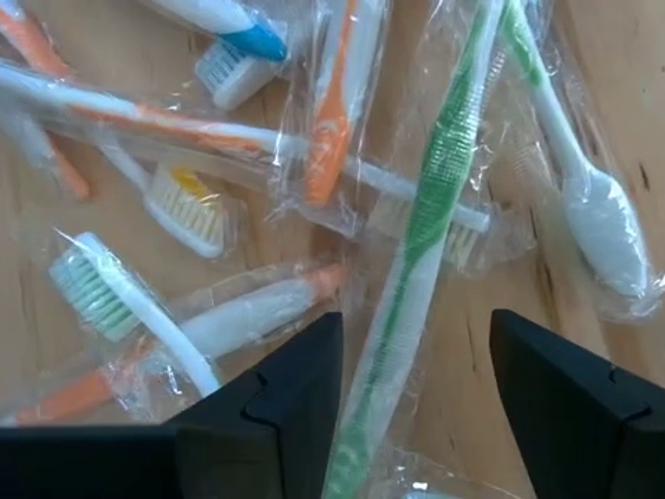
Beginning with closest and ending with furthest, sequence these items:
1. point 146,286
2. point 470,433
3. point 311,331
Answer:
point 311,331 < point 470,433 < point 146,286

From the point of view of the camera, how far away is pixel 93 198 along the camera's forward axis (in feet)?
0.520

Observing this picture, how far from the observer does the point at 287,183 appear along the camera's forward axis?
126 millimetres

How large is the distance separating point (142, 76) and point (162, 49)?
0.012 m

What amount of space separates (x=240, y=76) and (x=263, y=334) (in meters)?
0.076

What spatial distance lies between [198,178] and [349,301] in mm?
58

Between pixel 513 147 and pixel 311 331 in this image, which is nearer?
pixel 311 331

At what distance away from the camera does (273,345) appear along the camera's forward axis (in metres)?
0.136

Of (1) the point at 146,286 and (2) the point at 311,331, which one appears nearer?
(2) the point at 311,331

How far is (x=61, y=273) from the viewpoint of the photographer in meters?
0.134

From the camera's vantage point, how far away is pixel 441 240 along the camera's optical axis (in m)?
0.108

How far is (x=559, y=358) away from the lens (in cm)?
7.4

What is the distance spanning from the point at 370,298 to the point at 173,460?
0.095 metres

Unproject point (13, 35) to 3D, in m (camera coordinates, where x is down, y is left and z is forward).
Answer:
(-0.074, 0.109, 0.167)

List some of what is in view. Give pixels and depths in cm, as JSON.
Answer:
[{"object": "green-handled toothbrush", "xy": [431, 196], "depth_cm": 10.8}]

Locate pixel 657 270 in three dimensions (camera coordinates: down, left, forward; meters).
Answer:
(0.006, -0.084, 0.107)

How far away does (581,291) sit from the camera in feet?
0.369

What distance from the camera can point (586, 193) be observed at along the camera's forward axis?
0.326 feet
